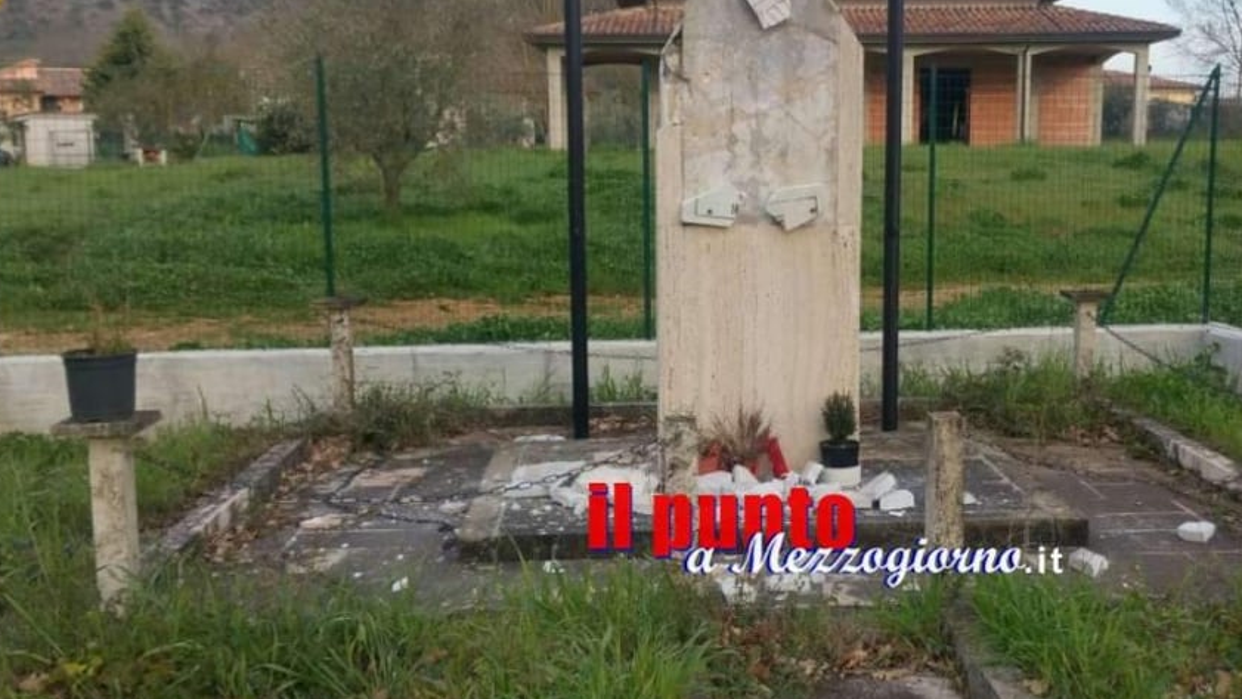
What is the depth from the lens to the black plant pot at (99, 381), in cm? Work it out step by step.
Edges: (65, 385), (136, 385)
True span parallel to the image plane ~ 24.5 cm
Span in pixels = 136 - 65 = 71 px
Focal length ~ 1290 px
Distance = focal length * true span / span in pixels = 1290 * 24.5 / 71 = 445.1 cm
